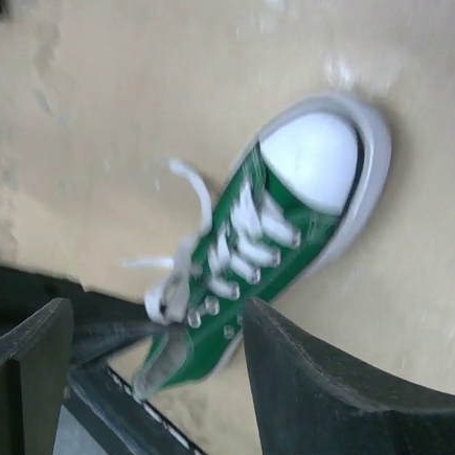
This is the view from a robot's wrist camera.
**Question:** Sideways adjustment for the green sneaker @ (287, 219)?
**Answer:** 3.1 in to the right, more or less.

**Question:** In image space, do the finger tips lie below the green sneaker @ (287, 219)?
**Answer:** Yes.

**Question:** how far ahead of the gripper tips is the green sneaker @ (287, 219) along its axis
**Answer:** Still 4.4 in.

